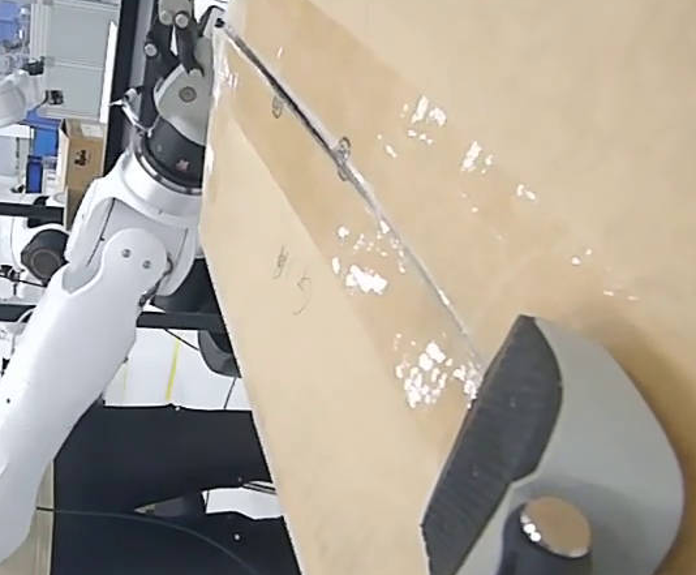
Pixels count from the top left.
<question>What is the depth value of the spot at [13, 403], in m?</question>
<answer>0.477 metres.</answer>
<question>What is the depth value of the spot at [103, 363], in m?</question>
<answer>0.498 metres.</answer>
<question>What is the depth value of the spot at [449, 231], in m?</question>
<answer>0.144 metres.</answer>
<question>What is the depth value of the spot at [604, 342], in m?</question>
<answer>0.110 metres.</answer>
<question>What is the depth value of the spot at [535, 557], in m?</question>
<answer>0.074 metres.</answer>
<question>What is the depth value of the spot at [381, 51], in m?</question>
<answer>0.175 metres.</answer>
